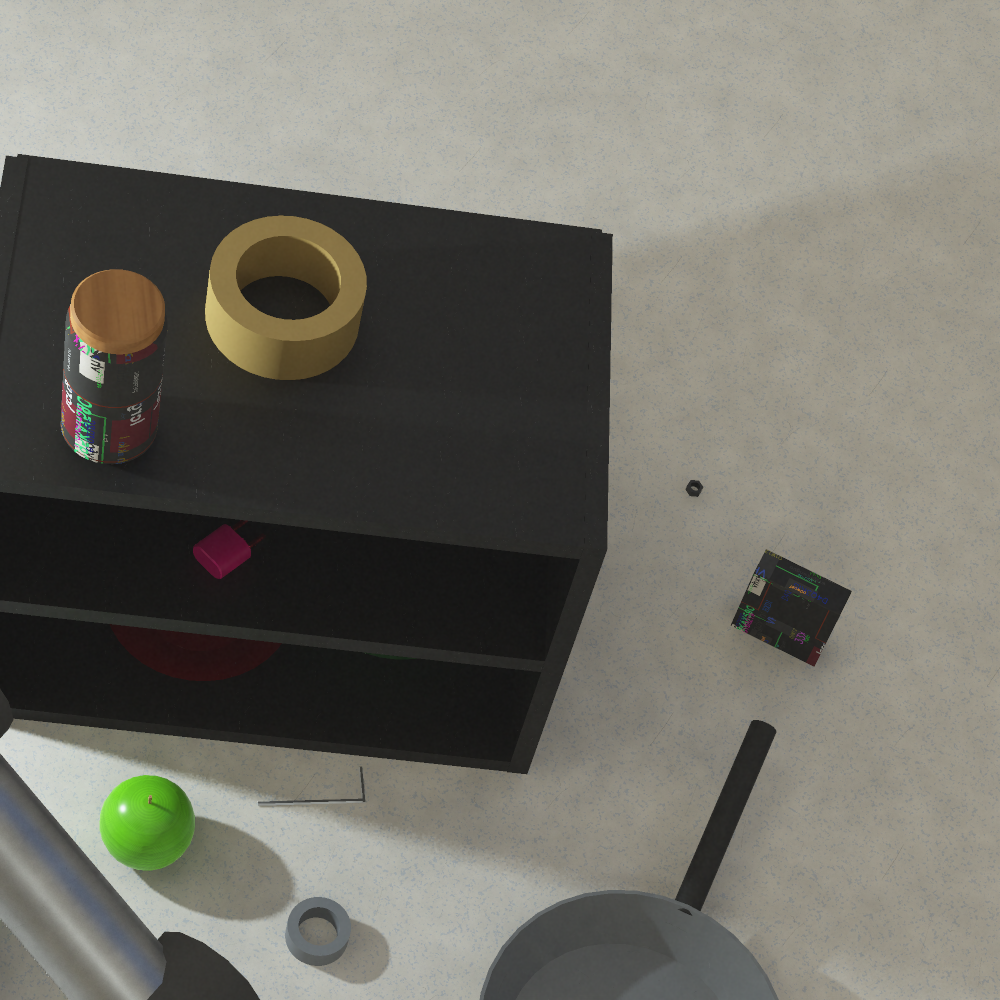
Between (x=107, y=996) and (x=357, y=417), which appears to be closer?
(x=107, y=996)

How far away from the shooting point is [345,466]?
2.007 m

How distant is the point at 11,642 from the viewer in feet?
7.410

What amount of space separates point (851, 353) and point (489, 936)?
0.690 metres

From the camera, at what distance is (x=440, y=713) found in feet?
7.497

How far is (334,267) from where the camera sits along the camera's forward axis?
6.726 feet

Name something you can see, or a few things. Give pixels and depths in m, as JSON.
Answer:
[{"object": "hex key", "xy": [323, 801], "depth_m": 2.240}, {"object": "box", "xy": [790, 607], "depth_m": 2.337}]

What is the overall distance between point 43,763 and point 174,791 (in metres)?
0.129

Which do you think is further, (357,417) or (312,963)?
(312,963)

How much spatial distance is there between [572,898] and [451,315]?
0.463 m

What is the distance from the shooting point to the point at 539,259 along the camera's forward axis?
2.138 meters

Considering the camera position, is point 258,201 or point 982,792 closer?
point 258,201

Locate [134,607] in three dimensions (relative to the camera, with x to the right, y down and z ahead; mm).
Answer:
(-273, 80, 2105)

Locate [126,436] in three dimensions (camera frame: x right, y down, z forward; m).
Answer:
(-0.258, -0.044, 1.945)

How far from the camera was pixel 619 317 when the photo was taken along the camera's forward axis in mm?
2559

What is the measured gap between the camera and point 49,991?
212.0cm

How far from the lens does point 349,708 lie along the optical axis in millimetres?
2274

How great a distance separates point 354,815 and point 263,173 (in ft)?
2.155
